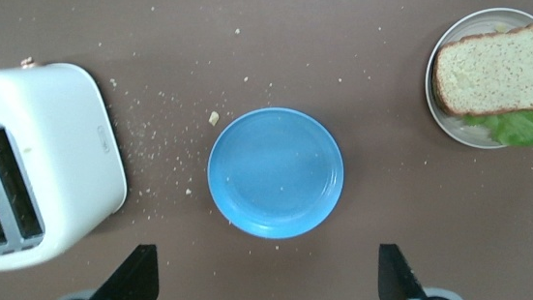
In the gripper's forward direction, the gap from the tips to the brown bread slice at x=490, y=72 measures 338mm.
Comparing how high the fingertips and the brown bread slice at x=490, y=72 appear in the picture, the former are lower.
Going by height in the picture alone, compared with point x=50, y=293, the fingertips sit higher.
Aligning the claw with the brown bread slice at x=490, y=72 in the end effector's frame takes 271mm right and 84mm up.
